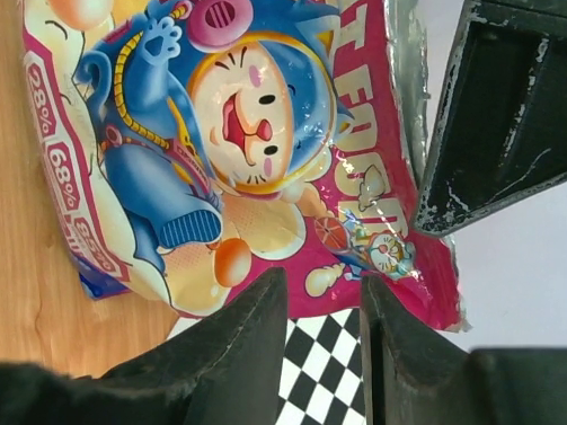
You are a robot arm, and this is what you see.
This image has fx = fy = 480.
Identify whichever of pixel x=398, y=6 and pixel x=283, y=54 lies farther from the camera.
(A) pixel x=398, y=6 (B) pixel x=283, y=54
(B)

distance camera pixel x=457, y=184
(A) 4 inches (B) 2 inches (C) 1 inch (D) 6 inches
(D)

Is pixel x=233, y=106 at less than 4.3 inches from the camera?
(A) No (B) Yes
(A)

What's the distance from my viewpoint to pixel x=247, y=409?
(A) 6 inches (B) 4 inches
(B)

